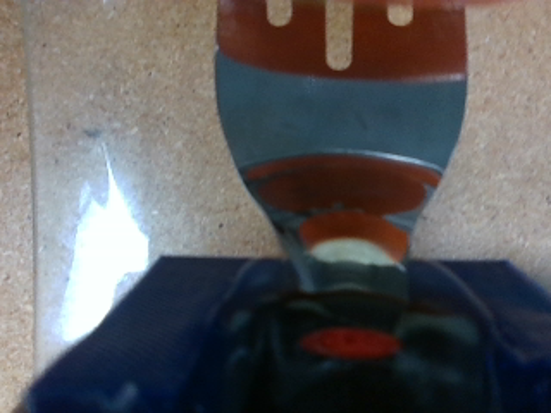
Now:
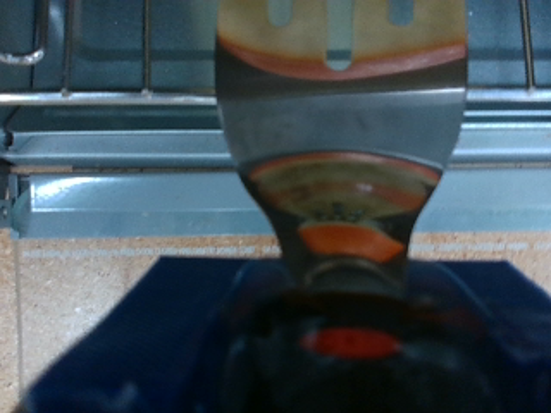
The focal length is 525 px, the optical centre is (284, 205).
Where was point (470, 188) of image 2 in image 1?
out of view
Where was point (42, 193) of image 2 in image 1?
out of view
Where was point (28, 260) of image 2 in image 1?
out of view
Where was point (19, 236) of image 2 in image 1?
out of view
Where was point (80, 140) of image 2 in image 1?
out of view
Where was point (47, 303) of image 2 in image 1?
[57, 40]
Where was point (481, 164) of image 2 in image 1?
out of view
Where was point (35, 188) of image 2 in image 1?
out of view
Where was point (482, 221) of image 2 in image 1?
out of view
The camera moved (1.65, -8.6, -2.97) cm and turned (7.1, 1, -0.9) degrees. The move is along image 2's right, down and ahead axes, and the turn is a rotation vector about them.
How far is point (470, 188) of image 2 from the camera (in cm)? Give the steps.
Match in image 1: out of view, so can't triangulate
Depth ≈ 18.5 cm
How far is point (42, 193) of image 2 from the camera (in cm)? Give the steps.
Match in image 1: out of view, so can't triangulate
Depth ≈ 18.1 cm
